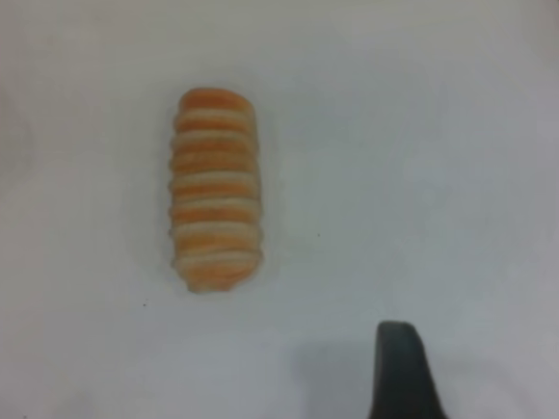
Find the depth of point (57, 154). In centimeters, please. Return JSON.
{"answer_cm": 43.9}
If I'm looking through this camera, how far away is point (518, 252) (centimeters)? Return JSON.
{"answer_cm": 43.7}
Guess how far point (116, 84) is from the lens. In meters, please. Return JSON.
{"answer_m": 0.458}
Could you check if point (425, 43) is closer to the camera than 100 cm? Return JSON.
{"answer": true}
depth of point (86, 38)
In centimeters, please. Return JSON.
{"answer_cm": 46.8}
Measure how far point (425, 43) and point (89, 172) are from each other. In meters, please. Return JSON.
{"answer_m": 0.285}
